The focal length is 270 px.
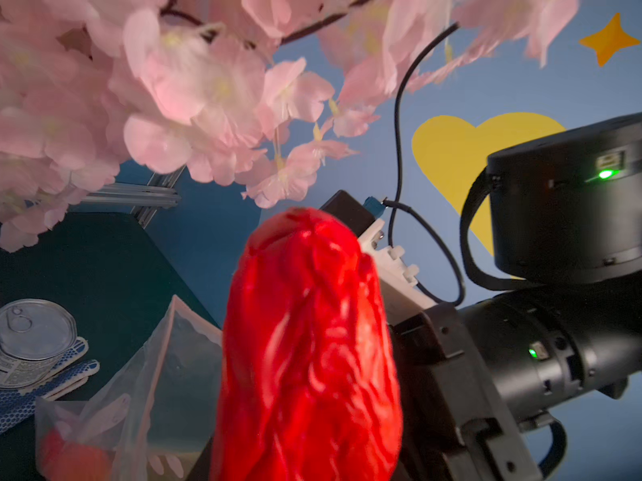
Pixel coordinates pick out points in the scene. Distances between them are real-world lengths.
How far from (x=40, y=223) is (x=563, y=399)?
31.1 cm

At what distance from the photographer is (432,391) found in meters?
0.10

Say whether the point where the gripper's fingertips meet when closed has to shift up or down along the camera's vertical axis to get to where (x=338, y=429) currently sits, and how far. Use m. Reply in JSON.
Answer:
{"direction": "up", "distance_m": 0.021}

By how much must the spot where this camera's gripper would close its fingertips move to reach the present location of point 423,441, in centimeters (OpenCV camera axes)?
(5.2, 2.0, 2.0)

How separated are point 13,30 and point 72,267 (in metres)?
0.41

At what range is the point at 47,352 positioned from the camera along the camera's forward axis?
0.25 metres

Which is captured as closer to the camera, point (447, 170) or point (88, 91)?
point (88, 91)

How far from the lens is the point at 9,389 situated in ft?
0.79

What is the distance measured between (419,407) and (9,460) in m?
0.39

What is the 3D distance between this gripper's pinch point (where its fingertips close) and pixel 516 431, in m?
0.08

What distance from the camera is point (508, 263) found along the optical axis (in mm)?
150

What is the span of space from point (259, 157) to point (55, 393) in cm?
36.9

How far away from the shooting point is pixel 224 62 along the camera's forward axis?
0.305 feet

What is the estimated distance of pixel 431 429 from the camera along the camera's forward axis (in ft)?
0.36

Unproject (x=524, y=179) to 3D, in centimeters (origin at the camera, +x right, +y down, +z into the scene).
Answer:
(9.0, -2.5, 13.4)

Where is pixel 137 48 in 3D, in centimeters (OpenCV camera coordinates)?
(-5.5, -5.3, 7.9)

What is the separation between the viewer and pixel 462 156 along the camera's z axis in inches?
19.16

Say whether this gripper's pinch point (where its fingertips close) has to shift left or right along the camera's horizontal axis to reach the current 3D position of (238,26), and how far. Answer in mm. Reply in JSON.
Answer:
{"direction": "left", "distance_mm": 22}

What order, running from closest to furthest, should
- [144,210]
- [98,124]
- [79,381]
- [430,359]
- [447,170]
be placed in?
1. [430,359]
2. [98,124]
3. [79,381]
4. [447,170]
5. [144,210]

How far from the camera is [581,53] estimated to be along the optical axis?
450 mm

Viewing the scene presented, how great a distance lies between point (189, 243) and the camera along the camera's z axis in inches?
22.67

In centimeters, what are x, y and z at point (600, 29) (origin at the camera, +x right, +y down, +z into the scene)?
(38.4, -27.4, 44.5)

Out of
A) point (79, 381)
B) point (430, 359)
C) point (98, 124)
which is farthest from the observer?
point (79, 381)

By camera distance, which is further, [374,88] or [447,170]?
[447,170]

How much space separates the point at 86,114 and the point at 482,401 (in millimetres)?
211

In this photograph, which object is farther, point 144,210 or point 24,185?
point 144,210

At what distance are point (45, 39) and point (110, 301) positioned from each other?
0.41 metres
